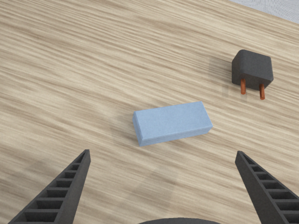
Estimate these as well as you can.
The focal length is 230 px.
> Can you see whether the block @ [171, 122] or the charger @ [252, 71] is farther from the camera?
charger
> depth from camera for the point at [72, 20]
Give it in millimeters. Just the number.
240
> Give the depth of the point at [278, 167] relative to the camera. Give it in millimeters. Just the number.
189
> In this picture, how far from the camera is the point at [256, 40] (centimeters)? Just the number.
27.6
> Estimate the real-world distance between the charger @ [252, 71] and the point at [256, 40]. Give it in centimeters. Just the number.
8.8
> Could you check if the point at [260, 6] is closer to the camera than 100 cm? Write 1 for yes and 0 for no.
0
